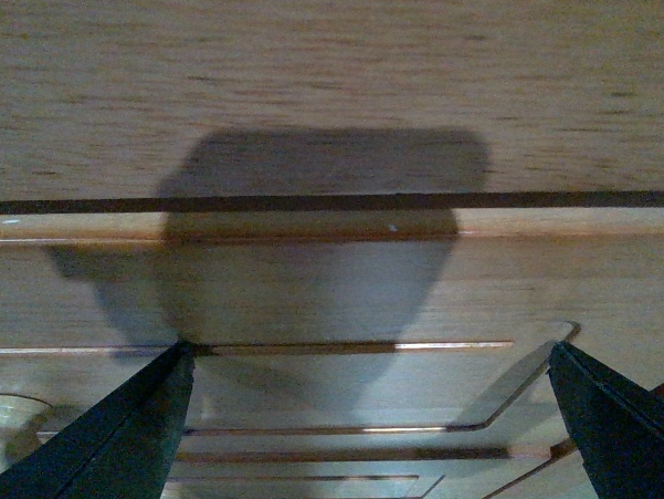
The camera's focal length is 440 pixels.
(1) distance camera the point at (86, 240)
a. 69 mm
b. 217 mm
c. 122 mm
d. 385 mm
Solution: a
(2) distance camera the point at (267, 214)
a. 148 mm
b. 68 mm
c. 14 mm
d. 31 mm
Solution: b
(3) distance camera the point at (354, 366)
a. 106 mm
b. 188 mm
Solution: a
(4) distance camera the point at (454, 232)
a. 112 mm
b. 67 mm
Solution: b
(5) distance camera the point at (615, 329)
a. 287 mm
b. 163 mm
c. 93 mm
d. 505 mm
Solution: c
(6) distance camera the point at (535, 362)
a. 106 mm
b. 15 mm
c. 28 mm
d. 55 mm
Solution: a
